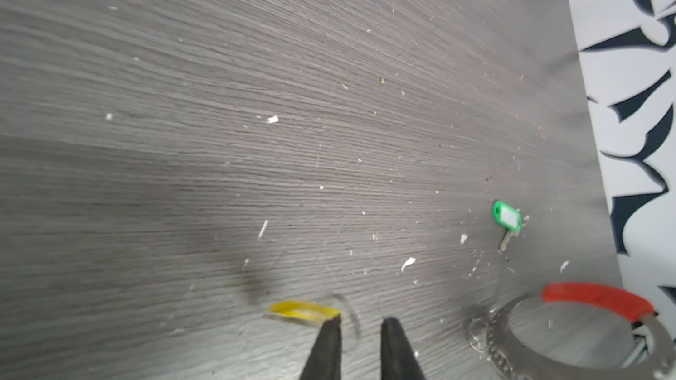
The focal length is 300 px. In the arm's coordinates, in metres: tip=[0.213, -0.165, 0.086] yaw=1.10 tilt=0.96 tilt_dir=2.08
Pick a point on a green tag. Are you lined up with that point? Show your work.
Green tag: pixel (506, 214)
Spot straight below the gripper: (259, 310)
Gap right in the picture ≈ 0.257 m
Gap up in the picture ≈ 0.064 m
Picture right, in the arm's axes = (cos(yaw), sin(yaw)) = (cos(1.10), sin(1.10)) = (0.454, 0.891)
Picture up, in the arm's axes = (-sin(yaw), cos(yaw)) = (-0.891, 0.454)
Move = gap right × picture right + gap up × picture up = 0.257 × (0.454, 0.891) + 0.064 × (-0.891, 0.454) = (0.060, 0.258) m
Goal = tip + move = (0.213, -0.165) + (0.060, 0.258) = (0.273, 0.093) m
Distance to move = √(0.060² + 0.258²) = 0.265 m
Lined up (within 0.02 m)? 0.265 ≥ 0.02, so no
